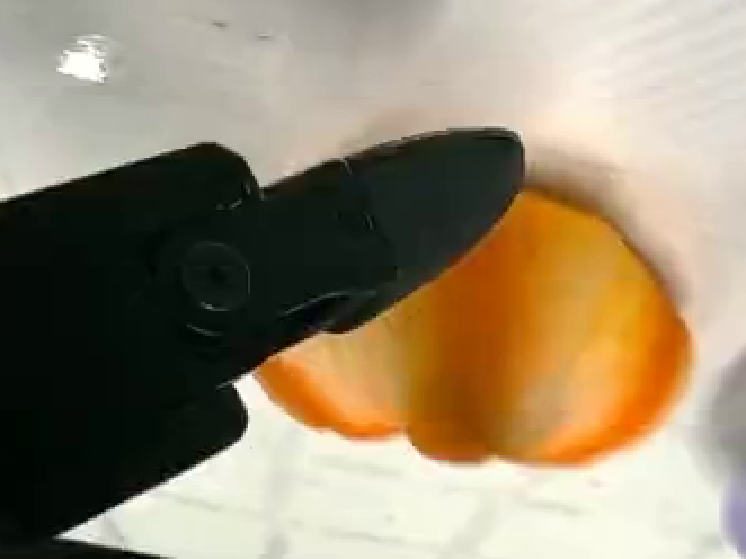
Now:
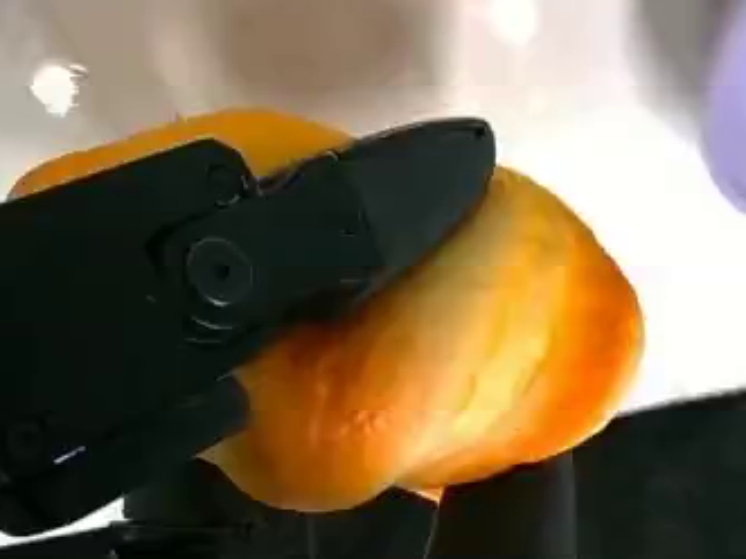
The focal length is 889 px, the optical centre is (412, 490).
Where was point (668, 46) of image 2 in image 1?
[732, 413]
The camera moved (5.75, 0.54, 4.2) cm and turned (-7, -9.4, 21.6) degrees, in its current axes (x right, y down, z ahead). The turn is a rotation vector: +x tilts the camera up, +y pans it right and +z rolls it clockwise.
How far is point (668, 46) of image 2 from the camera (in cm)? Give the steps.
Match in image 1: (732, 413)
Lens distortion: small
Corrected for the turn = (732, 413) rotated by (7, 9.4, -21.6) degrees = (838, 140)
Disparity in x = 838 - 668 = 170 px
Pixels from centre = 838 - 412 = 426 px
Depth = (focal length · move right - pixels from centre · move ahead) / disparity = (889 · 5.75 - 426 · 4.2) / 170 = (5111.75 - 1789.2) / 170 = 3322.55 / 170 = 19.5 cm
